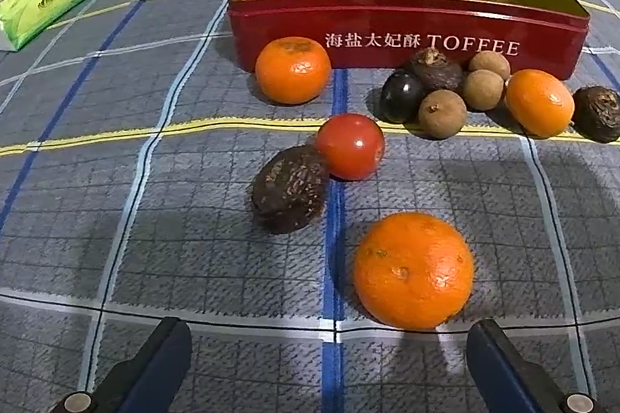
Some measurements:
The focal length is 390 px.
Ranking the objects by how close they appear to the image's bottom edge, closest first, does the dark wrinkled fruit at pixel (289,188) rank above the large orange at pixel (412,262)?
no
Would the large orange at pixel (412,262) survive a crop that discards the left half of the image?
yes
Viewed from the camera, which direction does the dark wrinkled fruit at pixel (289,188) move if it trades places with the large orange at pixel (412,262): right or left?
right
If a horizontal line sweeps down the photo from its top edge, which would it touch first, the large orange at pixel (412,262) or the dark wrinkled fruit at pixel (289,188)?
the dark wrinkled fruit
